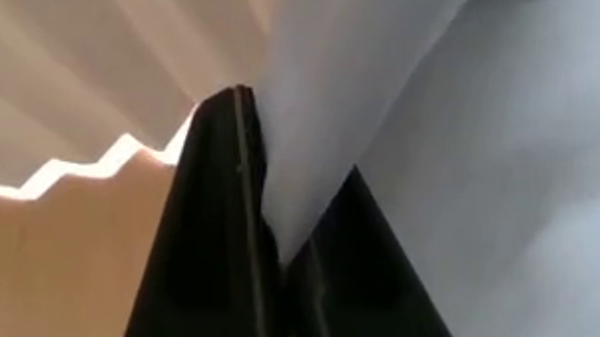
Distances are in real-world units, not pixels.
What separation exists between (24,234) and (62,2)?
2.039ft

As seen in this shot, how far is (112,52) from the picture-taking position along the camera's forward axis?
3.458 feet

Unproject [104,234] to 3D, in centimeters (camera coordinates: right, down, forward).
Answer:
(-39.8, 13.4, 128.4)

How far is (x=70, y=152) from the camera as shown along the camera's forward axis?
1.282 m

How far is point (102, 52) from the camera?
104.4 cm

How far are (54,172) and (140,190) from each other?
0.686ft

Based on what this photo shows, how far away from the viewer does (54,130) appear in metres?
1.203

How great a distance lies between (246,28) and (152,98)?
244 mm

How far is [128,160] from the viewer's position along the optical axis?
133.8 centimetres

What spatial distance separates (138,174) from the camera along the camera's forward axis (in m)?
1.316

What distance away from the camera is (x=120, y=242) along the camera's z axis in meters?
1.268

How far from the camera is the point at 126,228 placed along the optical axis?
1277 millimetres

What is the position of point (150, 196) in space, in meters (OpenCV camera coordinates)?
(-0.304, 0.056, 1.287)

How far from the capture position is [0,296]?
1298 millimetres

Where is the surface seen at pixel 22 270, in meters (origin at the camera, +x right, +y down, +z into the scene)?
(-0.585, 0.216, 1.310)
